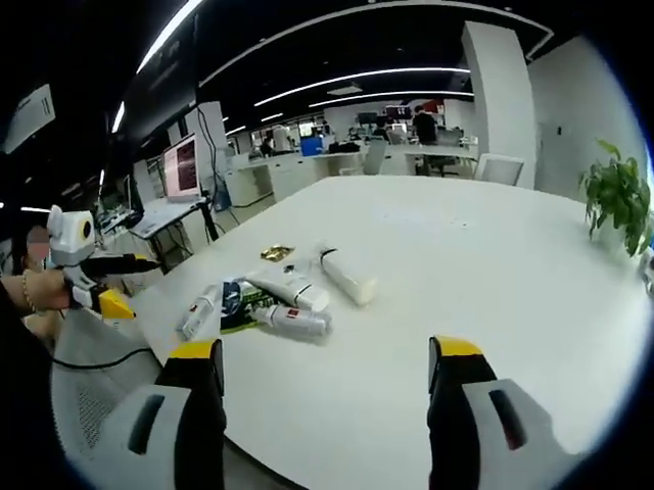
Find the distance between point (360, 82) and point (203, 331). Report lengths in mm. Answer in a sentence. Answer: In the real scene, point (360, 82) and point (203, 331) are separated by 6703 mm, point to point.
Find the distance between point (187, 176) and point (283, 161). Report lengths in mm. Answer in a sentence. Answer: In the real scene, point (187, 176) and point (283, 161) are separated by 2360 mm, point to point.
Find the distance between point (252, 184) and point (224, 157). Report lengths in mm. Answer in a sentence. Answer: In the real scene, point (252, 184) and point (224, 157) are separated by 779 mm, point to point.
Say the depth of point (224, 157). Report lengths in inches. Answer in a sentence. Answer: The distance from the camera to point (224, 157) is 137.0 in.
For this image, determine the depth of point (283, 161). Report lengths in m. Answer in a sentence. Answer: Seen from the camera, point (283, 161) lies at a depth of 2.822 m.
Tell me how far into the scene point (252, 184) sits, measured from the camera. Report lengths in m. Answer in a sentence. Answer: The camera sees point (252, 184) at a depth of 3.748 m.
